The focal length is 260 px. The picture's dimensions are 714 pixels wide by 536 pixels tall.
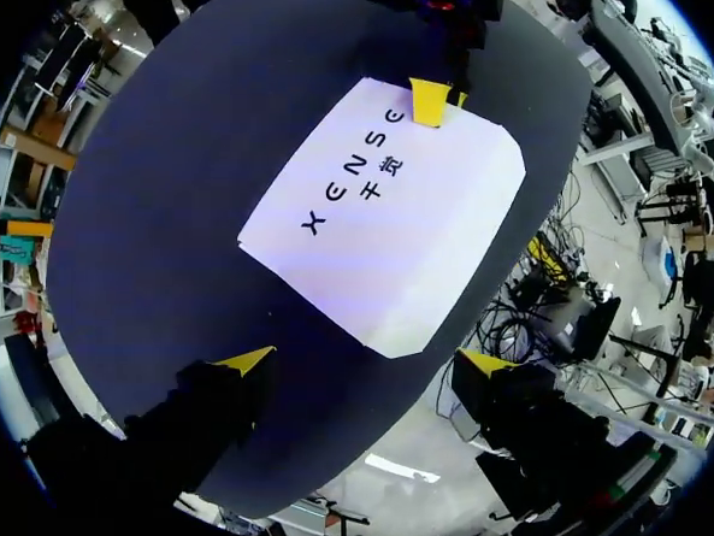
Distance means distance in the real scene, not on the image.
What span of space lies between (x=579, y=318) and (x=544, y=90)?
902 millimetres

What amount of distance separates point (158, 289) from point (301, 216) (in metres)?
0.215

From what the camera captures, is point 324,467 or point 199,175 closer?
point 199,175

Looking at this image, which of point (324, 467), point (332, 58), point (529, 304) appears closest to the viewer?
point (332, 58)

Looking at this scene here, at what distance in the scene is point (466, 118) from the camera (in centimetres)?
15.8

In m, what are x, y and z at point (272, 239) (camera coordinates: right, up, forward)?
(-0.066, 0.022, 0.191)

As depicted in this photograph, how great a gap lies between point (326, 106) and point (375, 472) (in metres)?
1.550

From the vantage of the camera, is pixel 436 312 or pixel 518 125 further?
pixel 518 125

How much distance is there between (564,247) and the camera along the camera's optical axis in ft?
3.347

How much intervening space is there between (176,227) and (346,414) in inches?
11.20

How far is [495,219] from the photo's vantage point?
0.523 ft

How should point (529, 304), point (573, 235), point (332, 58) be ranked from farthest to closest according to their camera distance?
point (573, 235) > point (529, 304) > point (332, 58)

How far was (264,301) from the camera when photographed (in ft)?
0.791

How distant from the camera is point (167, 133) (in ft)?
0.739

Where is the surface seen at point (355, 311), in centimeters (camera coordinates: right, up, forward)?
(-0.1, -2.8, 16.3)

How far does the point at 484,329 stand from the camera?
0.922 m

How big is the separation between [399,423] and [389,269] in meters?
1.151

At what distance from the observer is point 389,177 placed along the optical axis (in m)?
0.169

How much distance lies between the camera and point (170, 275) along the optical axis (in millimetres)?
237

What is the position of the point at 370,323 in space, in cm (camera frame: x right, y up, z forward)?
(0.8, -3.5, 15.9)

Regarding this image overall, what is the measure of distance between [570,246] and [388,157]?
141.6 cm

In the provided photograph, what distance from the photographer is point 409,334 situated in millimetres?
161

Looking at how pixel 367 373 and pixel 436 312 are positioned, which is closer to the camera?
pixel 436 312
